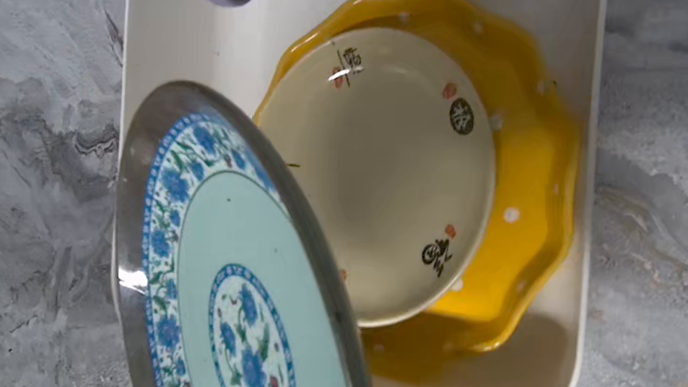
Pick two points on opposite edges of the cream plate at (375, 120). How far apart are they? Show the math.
True size ~ 14.5 cm
Opposite edges: (332, 39), (455, 281)
Size in pixels = sqrt((455 - 332)**2 + (281 - 39)**2) = 271 px
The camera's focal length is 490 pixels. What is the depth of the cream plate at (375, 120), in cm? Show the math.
Depth = focal length * true size / size in pixels = 490 * 14.5 / 271 = 26.2 cm
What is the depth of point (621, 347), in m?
0.239
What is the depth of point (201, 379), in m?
0.163
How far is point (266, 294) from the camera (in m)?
0.129
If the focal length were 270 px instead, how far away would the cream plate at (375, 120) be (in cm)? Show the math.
Depth = focal length * true size / size in pixels = 270 * 14.5 / 271 = 14.4 cm
